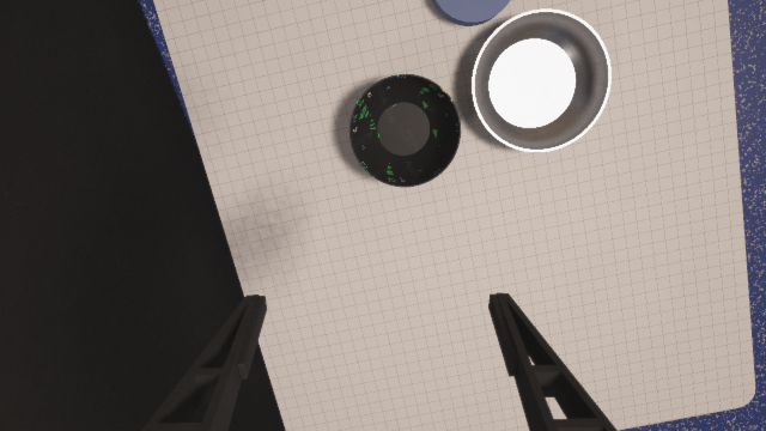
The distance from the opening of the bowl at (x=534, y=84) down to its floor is 1.0 inches.
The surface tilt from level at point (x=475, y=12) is 0°.
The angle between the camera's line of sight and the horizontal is 77°.
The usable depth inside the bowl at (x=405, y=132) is 1.7 inches.
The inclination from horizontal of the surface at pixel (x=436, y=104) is 59°.
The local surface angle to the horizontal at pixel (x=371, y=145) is 53°.
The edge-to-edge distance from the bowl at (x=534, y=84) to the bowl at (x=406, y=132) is 0.6 inches.
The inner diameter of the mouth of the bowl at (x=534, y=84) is 4.0 inches.
